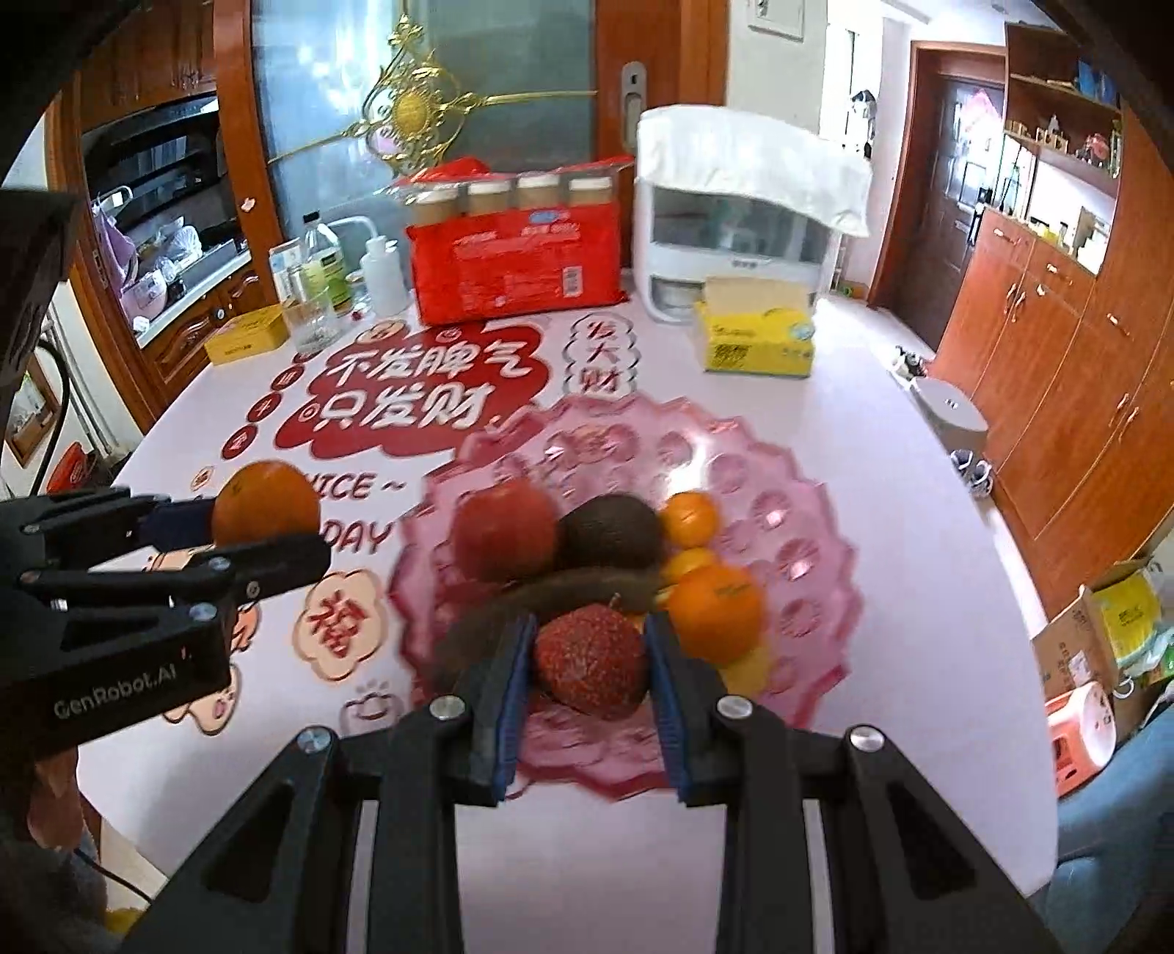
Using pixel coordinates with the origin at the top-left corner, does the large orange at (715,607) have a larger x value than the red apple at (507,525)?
yes
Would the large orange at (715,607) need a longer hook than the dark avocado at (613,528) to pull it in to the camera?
no
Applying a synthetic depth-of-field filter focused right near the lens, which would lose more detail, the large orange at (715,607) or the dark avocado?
the dark avocado
